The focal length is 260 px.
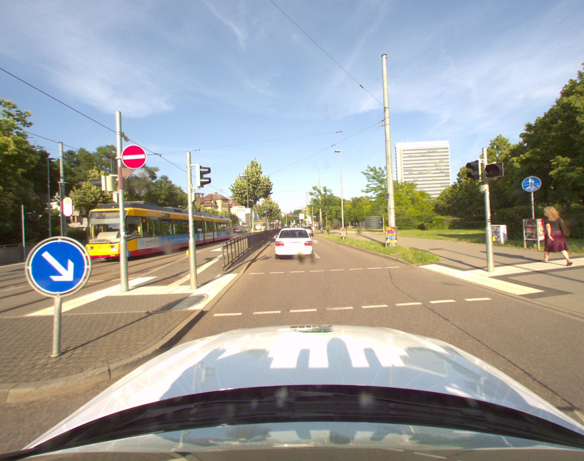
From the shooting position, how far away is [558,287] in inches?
201

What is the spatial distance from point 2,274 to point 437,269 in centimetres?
1623

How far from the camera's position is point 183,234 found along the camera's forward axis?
21.6 m

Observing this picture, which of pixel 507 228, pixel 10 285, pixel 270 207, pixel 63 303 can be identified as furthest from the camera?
pixel 270 207

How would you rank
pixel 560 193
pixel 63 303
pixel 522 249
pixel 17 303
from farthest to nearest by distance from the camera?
pixel 560 193 → pixel 522 249 → pixel 17 303 → pixel 63 303

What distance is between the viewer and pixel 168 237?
19.0m

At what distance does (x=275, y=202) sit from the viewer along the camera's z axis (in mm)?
40971

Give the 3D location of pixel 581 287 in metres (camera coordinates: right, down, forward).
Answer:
(5.84, 1.13, 4.95)

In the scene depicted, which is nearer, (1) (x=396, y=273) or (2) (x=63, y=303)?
(2) (x=63, y=303)

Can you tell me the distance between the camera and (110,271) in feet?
36.9

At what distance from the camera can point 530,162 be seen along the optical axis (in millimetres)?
20479

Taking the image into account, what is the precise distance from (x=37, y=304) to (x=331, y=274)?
23.4 ft

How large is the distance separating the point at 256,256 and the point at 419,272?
7.64 m

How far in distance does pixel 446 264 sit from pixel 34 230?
106 ft

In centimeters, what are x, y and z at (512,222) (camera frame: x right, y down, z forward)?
(1276, -44, 1441)

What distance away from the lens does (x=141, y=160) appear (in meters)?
6.81

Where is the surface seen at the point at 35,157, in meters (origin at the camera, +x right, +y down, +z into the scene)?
(-20.22, -5.71, 21.91)

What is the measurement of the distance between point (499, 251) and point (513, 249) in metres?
0.71

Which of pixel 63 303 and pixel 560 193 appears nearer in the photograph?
pixel 63 303

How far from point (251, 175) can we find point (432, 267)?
14565 mm

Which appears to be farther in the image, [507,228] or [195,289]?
[507,228]

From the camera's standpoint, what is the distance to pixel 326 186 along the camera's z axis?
37.5m

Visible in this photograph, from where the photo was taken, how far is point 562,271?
6.15m
